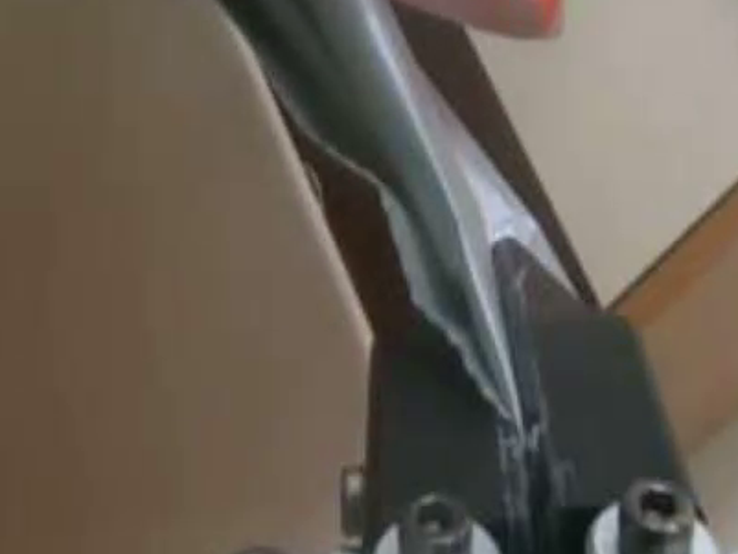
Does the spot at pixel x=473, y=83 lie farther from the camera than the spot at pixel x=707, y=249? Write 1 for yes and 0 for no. 1
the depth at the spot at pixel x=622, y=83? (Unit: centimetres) 36.7 cm
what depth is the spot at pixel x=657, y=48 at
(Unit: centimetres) 35.9 cm
